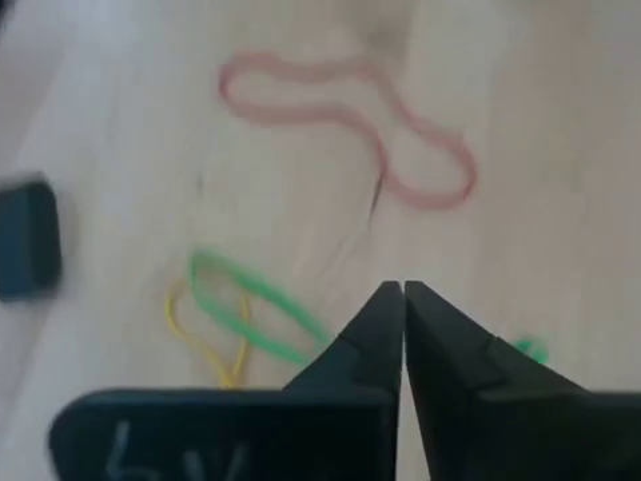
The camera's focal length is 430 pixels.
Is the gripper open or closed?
The gripper looks closed, with its two dark fingers together or nearly touching at their tips.
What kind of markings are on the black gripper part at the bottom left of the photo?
Faint pale strokes
How far is it from the spot at (508, 338) over to the spot at (640, 287) in centimetres? Roughly is fine.
7 cm.
Estimate how far from the lens the spot at (27, 239) is. Report lengths in centimetres. Roughly is fine.
20 cm.
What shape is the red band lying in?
It is a long, wavy closed loop that bends and narrows in the middle.
What distance separates the spot at (200, 186) from the camera in centimetres? Roughly is fine.
22 cm.
